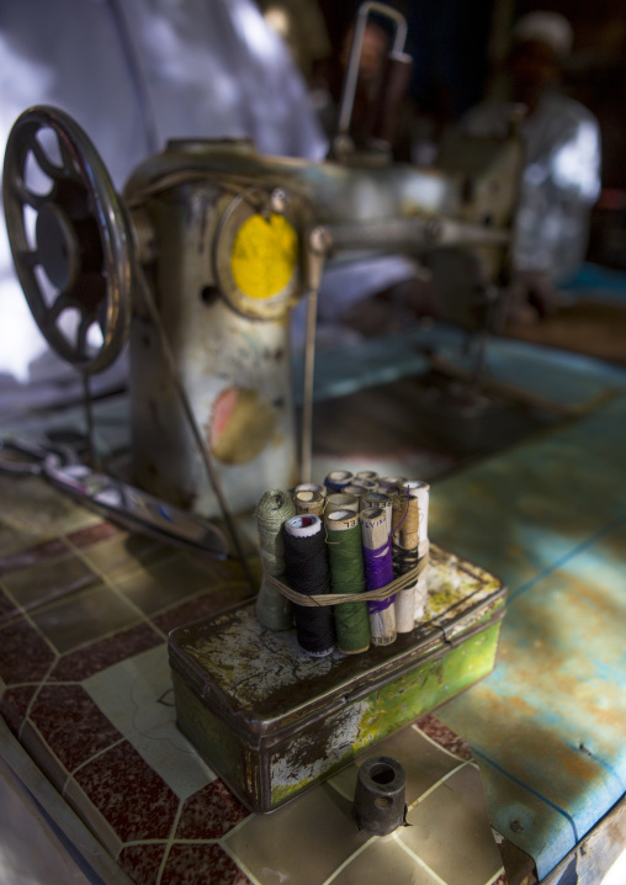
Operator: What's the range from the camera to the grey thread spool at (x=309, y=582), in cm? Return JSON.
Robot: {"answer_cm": 34.7}
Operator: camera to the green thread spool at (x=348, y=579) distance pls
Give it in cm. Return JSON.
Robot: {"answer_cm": 35.1}
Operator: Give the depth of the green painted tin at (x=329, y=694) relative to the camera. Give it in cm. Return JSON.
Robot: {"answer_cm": 34.4}
